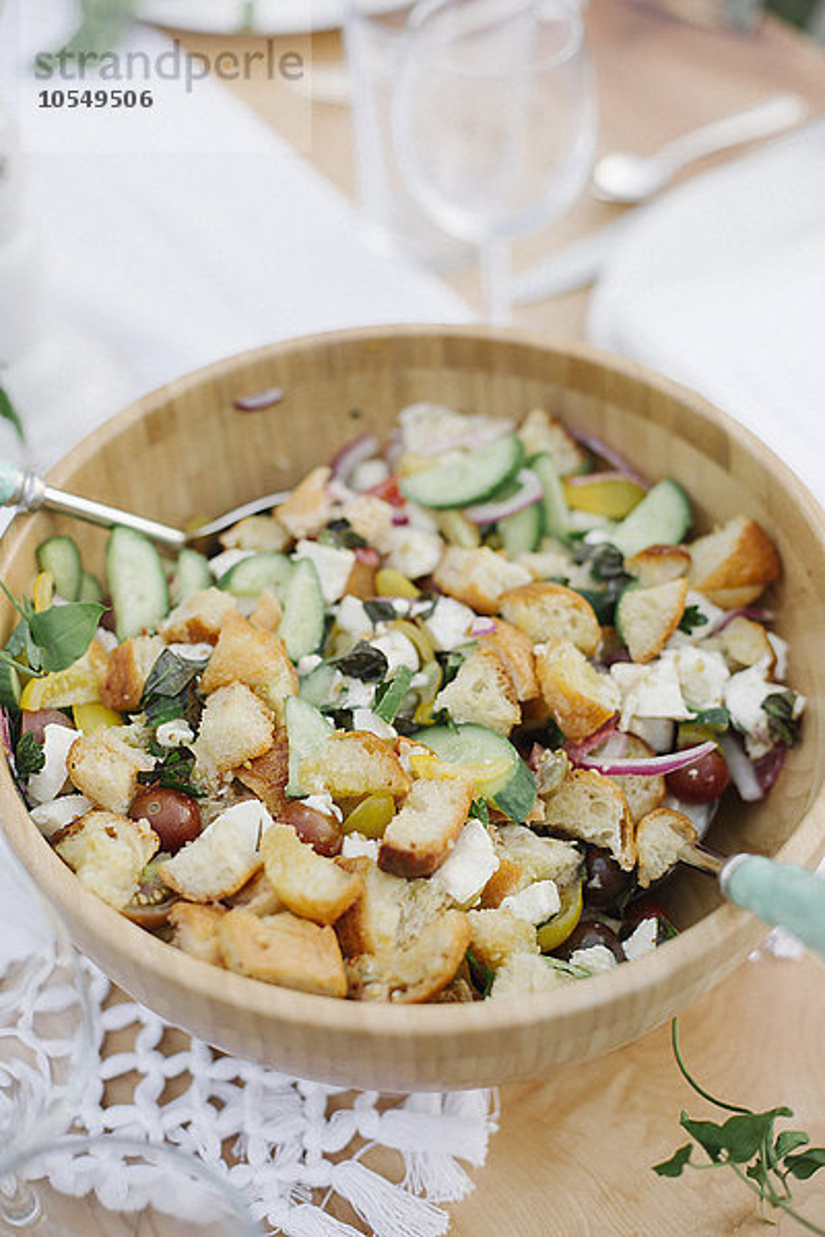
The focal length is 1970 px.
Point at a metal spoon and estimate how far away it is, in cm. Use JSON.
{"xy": [687, 149], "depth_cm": 110.5}
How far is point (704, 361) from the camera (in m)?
0.954
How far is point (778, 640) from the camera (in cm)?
75.9
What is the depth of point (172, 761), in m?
0.711
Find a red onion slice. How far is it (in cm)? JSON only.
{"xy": [648, 763], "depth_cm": 72.4}
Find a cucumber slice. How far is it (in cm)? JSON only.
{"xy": [485, 749], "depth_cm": 70.7}
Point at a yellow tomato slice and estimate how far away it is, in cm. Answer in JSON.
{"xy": [603, 495], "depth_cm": 82.1}
